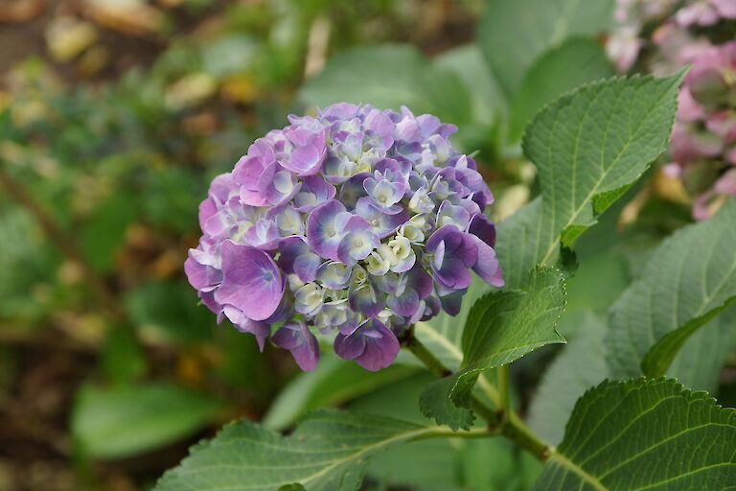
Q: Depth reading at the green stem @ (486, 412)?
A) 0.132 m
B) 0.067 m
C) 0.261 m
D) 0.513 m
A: D
